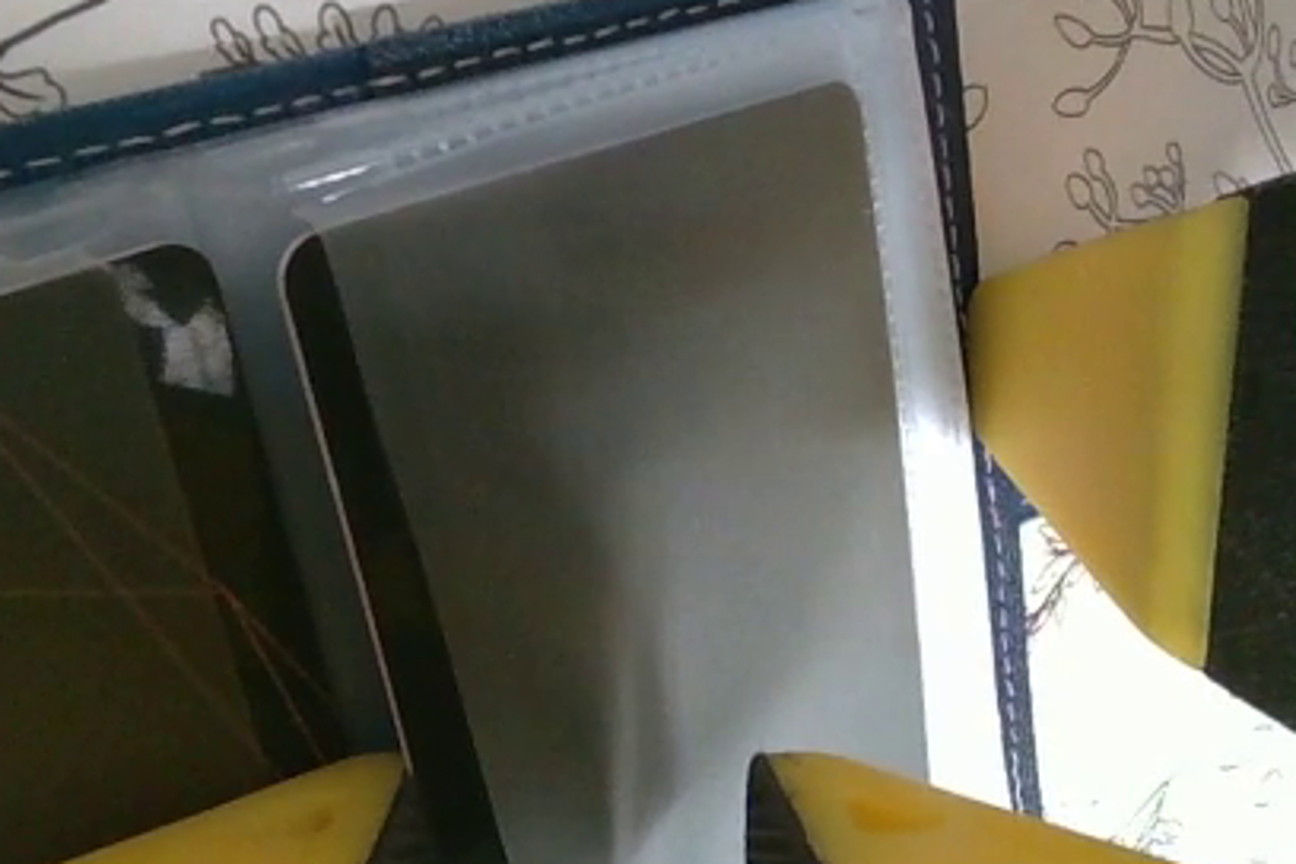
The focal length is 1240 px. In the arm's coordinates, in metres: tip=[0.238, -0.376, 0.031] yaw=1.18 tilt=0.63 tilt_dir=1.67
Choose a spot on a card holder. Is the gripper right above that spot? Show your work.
Card holder: at (643, 274)
Going straight down, the gripper lands at: (561, 774)
Gap right in the image ≈ 0.009 m
Gap up in the image ≈ 0.039 m
Image right, in the arm's axes = (cos(yaw), sin(yaw)) = (cos(1.18), sin(1.18)) = (0.381, 0.925)
Image up, in the arm's axes = (-sin(yaw), cos(yaw)) = (-0.925, 0.381)
Move = gap right · image right + gap up · image up = 0.009 · (0.381, 0.925) + 0.039 · (-0.925, 0.381) = (-0.033, 0.023) m
New position = tip + move = (0.238, -0.376) + (-0.033, 0.023) = (0.205, -0.353) m
Length of the move = √((-0.033)² + 0.023²) = 0.040 m
Lined up (within 0.02 m)? 0.040 ≥ 0.02, so no
